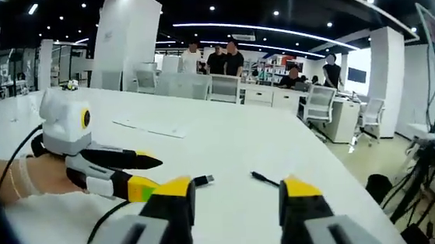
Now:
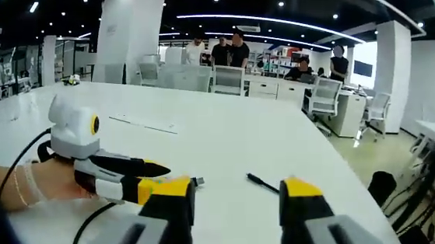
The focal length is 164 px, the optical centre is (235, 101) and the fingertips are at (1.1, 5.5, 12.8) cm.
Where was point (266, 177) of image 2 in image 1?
[269, 174]
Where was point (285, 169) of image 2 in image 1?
[285, 169]
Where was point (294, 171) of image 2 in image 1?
[293, 171]
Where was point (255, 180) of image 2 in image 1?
[259, 178]
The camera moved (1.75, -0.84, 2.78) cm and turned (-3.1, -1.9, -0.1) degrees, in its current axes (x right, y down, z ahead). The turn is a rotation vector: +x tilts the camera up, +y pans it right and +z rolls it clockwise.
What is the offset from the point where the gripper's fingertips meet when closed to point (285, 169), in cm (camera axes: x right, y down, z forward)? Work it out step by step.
Same point in image 1: (285, 169)
Lens distortion: small
Corrected for the turn = (285, 169) rotated by (3.1, 1.9, 0.1) degrees = (290, 160)
Parallax in y = 160 - 169 = -9 px, too small to triangulate
Depth by eye ≈ 31.0 cm
Right of the camera ≈ 10.3 cm
Down from the camera ≈ 14.2 cm
From the fingertips = (right, down, depth) - fingertips = (10.3, 14.2, 31.0) - (1.1, 5.5, 12.8) = (9.2, 8.7, 18.2) cm
Between the fingers? no
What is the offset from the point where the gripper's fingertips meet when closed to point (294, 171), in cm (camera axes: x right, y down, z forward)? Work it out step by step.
Same point in image 1: (293, 171)
Lens distortion: too large to triangulate
Depth by eye ≈ 30.5 cm
Right of the camera ≈ 12.3 cm
Down from the camera ≈ 14.5 cm
From the fingertips = (right, down, depth) - fingertips = (12.3, 14.5, 30.5) - (1.1, 5.5, 12.8) = (11.2, 9.0, 17.7) cm
Between the fingers? no
